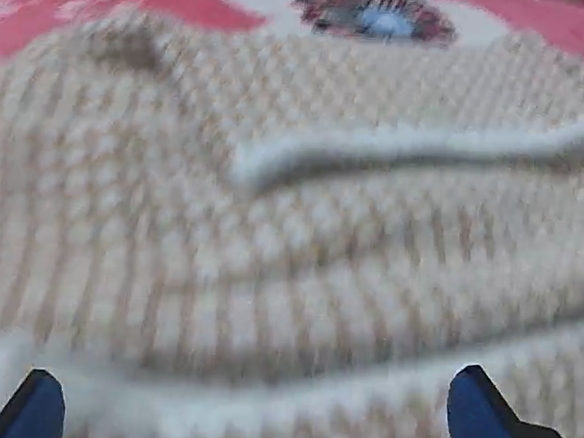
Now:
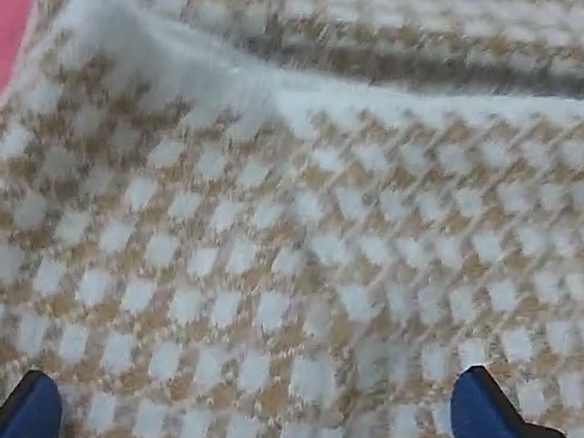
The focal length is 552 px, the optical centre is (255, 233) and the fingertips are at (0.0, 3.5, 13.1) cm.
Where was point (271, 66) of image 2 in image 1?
[150, 386]
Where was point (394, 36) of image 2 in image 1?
[250, 349]
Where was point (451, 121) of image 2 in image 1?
[299, 425]
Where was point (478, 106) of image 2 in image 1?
[326, 397]
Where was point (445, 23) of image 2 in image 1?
[294, 330]
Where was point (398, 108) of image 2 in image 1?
[257, 414]
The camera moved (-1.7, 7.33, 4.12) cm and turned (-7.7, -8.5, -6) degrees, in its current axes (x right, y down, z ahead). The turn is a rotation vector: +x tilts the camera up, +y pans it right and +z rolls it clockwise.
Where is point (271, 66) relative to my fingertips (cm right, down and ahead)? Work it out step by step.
In image 1: (150, 386)
Lens distortion: small
With the camera's turn undone = (150, 386) rotated by (7.7, 8.5, 6) degrees = (224, 300)
Parallax in y = 300 - 66 = 234 px
Pixels from centre = 300 - 233 = 67 px
Depth = (focal length * move down - pixels from centre * move ahead) / parallax = (552 * 7.33 - 67 * 4.12) / 234 = (4046.16 - 276.04) / 234 = 3770.12 / 234 = 16.1 cm
Right of the camera = (x - centre x) * depth / focal length = (271 - 255) * 16.1 / 552 = 0.5 cm
Down from the camera = (y - centre y) * depth / focal length = (66 - 233) * 16.1 / 552 = -4.9 cm
From the fingertips = (right, down, depth) - fingertips = (0.5, -4.9, 16.1) - (0.0, 3.5, 13.1) = (0.5, -8.4, 3.0) cm
If I closed now, would that point be between the fingertips? no
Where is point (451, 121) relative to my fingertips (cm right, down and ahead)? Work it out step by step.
In image 1: (299, 425)
Lens distortion: noticeable, but triangulation still works here
With the camera's turn undone = (299, 425) rotated by (7.7, 8.5, 6) degrees = (363, 356)
Parallax in y = 356 - 121 = 235 px
Pixels from centre = 356 - 233 = 123 px
Depth = (focal length * move down - pixels from centre * move ahead) / parallax = (552 * 7.33 - 123 * 4.12) / 235 = (4046.16 - 506.76) / 235 = 3539.4 / 235 = 15.1 cm
Right of the camera ~ 5.7 cm
Down from the camera ~ -3.2 cm
From the fingertips = (right, down, depth) - fingertips = (5.7, -3.2, 15.1) - (0.0, 3.5, 13.1) = (5.7, -6.7, 2.0) cm
If I closed now, would that point be between the fingertips? no
